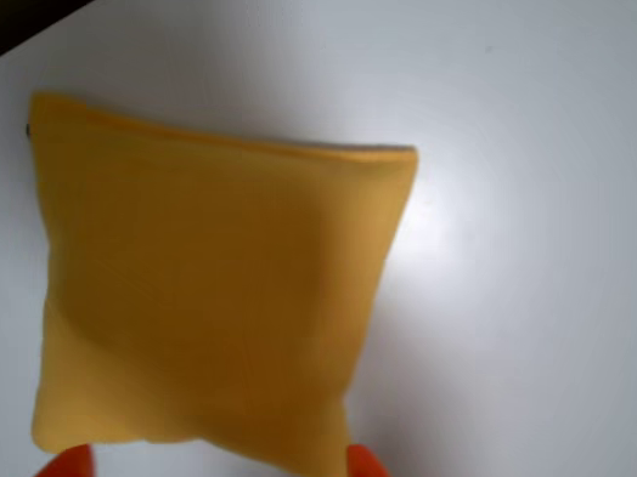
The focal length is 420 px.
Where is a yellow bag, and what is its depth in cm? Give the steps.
Position in the image: (212, 296)
Endpoints: (47, 272), (368, 321)
Size in the image = √((368 - 47)² + (321 - 272)²) = 325 px
Physical size ≈ 11.9 cm
Depth = focal length × physical size / size in the image = 420 × 11.9 / 325 = 15.4 cm
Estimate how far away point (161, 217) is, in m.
0.144
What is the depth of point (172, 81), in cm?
13.3
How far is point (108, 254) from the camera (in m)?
0.149
